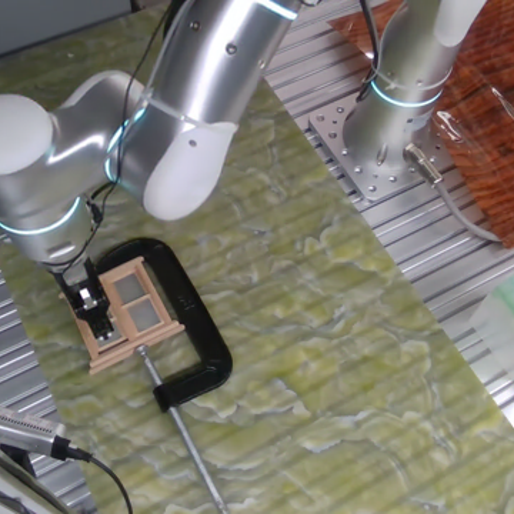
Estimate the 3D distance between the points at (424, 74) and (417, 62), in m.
0.030
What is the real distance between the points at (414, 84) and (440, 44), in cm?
8.7
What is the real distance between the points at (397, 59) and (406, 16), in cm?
7.1
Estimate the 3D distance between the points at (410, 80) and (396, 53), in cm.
5.1
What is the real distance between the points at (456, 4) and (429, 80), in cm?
16.4
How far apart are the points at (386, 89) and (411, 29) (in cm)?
12.8
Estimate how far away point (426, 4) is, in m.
0.910
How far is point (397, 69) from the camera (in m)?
1.029
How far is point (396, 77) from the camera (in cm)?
104.4
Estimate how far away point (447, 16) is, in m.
0.902
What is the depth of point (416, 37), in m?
0.969
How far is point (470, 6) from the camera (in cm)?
90.4
